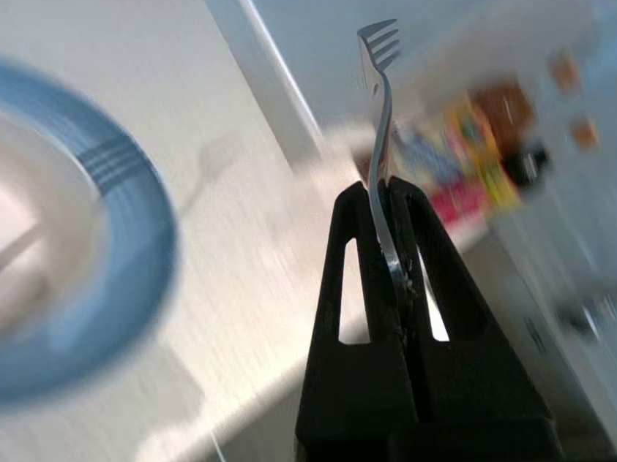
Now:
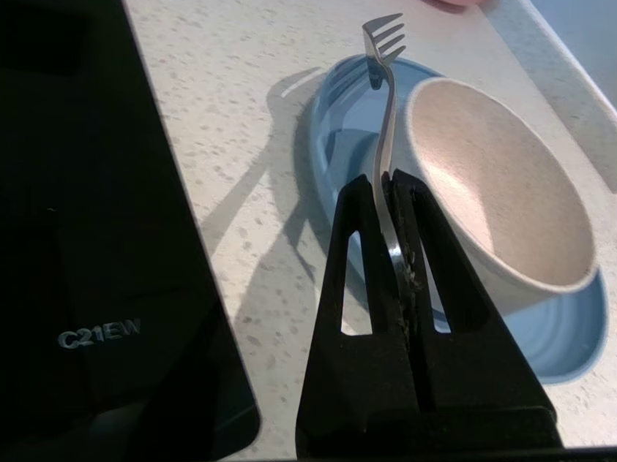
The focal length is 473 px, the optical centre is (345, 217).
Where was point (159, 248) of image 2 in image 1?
out of view
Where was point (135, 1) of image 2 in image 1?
out of view
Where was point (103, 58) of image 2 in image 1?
out of view
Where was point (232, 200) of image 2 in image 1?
out of view
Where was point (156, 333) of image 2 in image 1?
out of view
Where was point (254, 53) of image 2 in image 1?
out of view
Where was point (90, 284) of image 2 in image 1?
out of view
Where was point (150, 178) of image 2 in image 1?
out of view
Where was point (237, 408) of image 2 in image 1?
out of view
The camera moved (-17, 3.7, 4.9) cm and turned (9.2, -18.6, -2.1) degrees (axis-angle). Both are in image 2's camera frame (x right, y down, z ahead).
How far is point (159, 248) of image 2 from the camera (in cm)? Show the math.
In image 1: out of view, so can't triangulate
Depth by eye ≈ 15.3 cm
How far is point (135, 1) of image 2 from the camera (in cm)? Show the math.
In image 1: out of view, so can't triangulate
Depth by eye ≈ 22.8 cm
